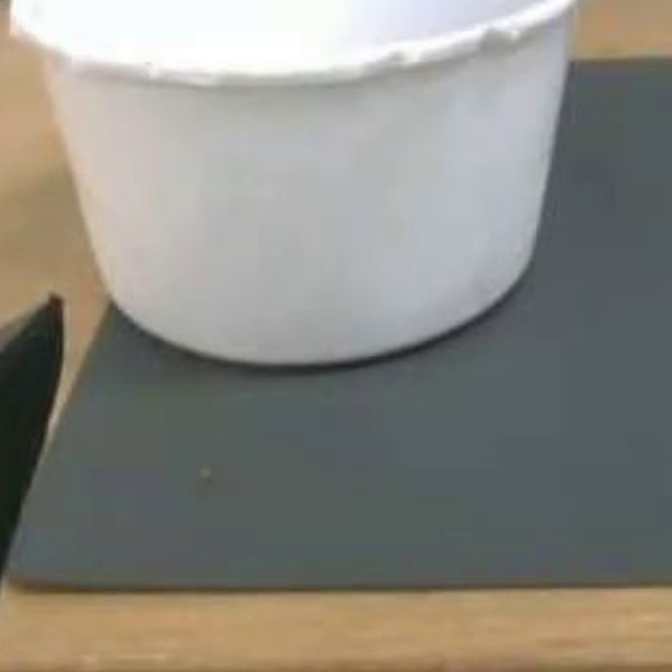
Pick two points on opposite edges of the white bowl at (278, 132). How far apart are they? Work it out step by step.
Real span ≈ 18.1 cm
Edges: (62, 132), (552, 132)
Span in the image = 552 − 62 = 490 px
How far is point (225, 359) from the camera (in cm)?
36.4
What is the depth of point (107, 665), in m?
0.274
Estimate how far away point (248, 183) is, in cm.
31.0
